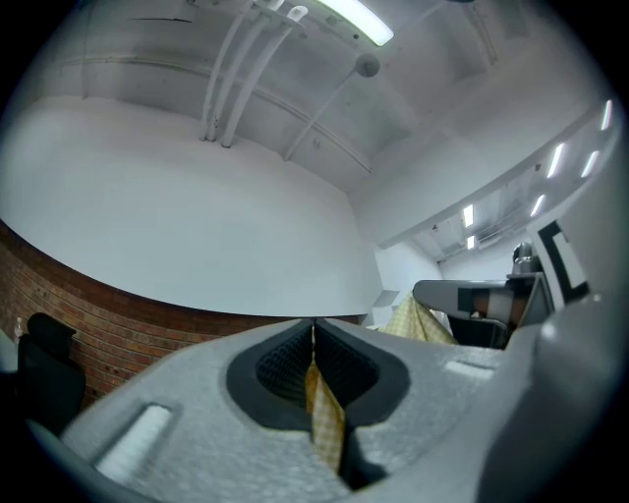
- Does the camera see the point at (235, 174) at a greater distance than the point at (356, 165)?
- nope
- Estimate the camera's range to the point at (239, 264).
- Estimated at 84 cm.
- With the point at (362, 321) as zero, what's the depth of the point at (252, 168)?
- Around -19 cm, I think.
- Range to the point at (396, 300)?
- Its depth is about 189 cm.
